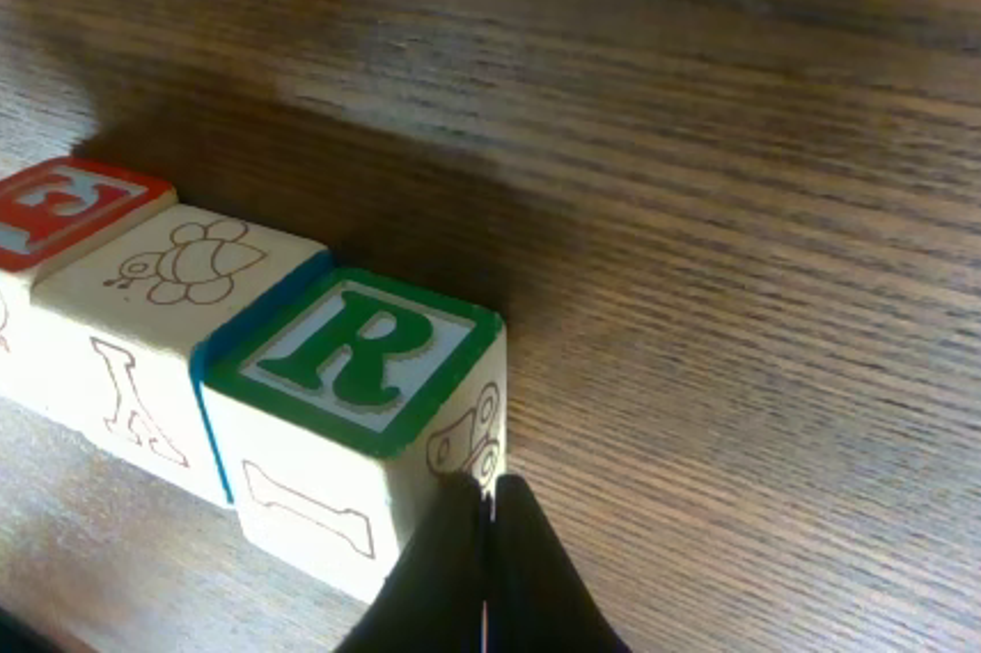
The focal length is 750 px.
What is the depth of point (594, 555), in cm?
12.1
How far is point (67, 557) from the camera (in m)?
0.253
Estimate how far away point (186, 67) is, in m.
0.111
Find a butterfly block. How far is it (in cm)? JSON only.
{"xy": [354, 397], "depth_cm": 8.7}
